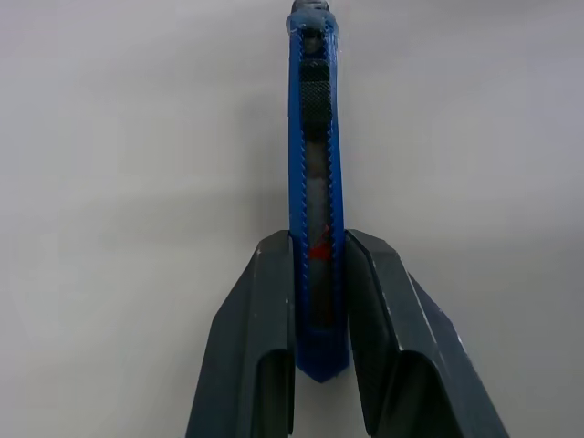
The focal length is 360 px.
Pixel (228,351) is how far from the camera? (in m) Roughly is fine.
0.06
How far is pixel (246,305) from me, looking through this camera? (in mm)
67
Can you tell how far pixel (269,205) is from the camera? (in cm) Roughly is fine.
12
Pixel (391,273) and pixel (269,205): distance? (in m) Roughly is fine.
0.06
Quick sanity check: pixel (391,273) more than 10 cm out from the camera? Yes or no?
No
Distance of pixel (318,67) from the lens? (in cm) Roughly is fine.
10
